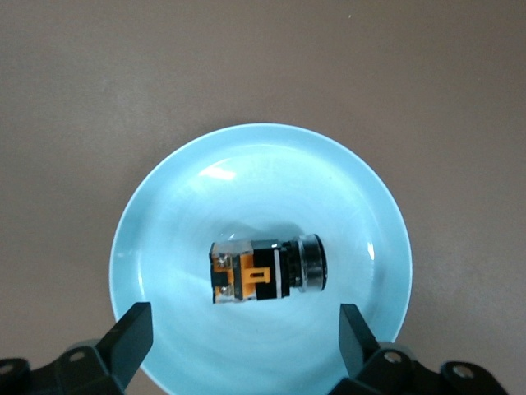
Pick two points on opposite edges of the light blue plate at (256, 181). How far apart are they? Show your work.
Physical size ≈ 18.5 cm
Edges: (111, 259), (410, 259)
Size in pixels = 410 - 111 = 299 px
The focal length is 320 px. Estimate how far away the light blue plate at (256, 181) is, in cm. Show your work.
Depth = focal length * physical size / size in pixels = 320 * 18.5 / 299 = 19.8 cm
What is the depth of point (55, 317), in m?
0.20
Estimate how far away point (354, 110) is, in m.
0.21
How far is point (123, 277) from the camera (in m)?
0.19
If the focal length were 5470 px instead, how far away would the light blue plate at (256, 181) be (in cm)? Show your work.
Depth = focal length * physical size / size in pixels = 5470 * 18.5 / 299 = 338.4 cm
